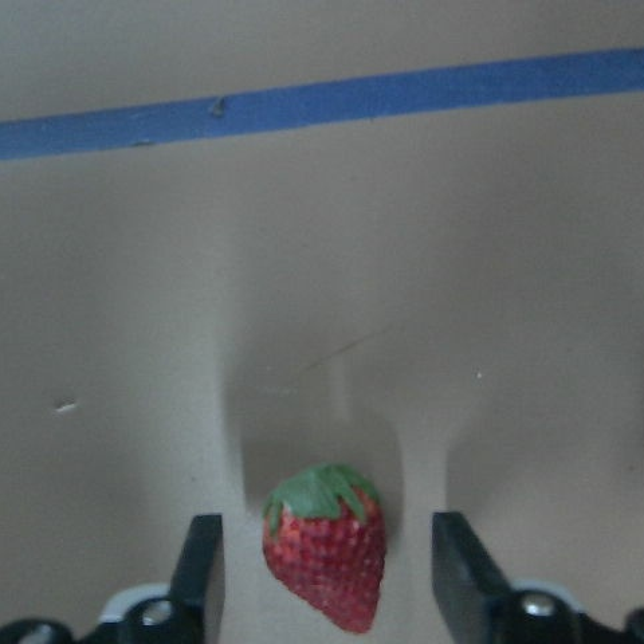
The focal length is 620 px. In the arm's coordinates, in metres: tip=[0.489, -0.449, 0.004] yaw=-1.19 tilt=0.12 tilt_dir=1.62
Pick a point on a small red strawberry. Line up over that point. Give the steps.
Small red strawberry: pixel (325, 564)
Spot straight below the gripper: (326, 548)
Gap right in the picture ≈ 0.000 m
Gap up in the picture ≈ 0.003 m
Picture right, in the arm's axes = (cos(yaw), sin(yaw)) = (cos(-1.19), sin(-1.19)) = (0.372, -0.928)
Picture up, in the arm's axes = (-sin(yaw), cos(yaw)) = (0.928, 0.372)
Move = gap right × picture right + gap up × picture up = 0.000 × (0.372, -0.928) + 0.003 × (0.928, 0.372) = (0.003, 0.001) m
Target = tip + move = (0.489, -0.449) + (0.003, 0.001) = (0.492, -0.448) m
Length of the move = √(0.003² + 0.001²) = 0.003 m
Lined up to begin with (within 0.02 m)? 0.003 < 0.02, so yes
